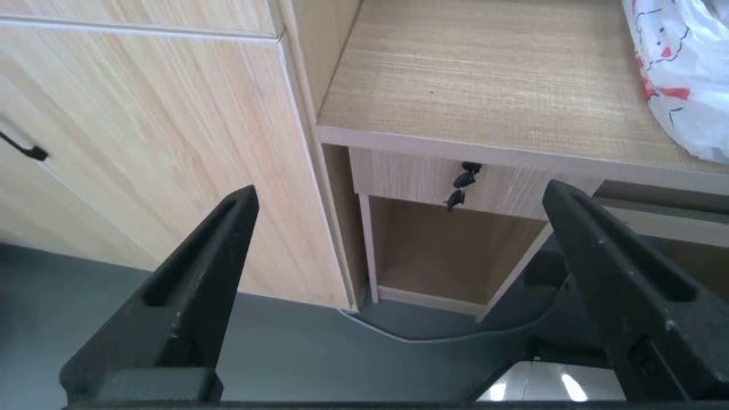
1. Give the 3D distance separating point (373, 302) and point (101, 311).
76.3 centimetres.
2. In this image, which is closer: point (508, 230) or point (572, 97)?
Point (572, 97).
3. What's the range from the camera to point (424, 372)?
92.6 centimetres.
4. Find out if point (196, 171) is farther than 70 centimetres from the camera
Reply YES or NO.
NO.
5. I want to know how far point (57, 95) is from point (196, 171).
16.4 centimetres.
6. What's the camera depth reading for point (373, 302)?
102.1 centimetres.
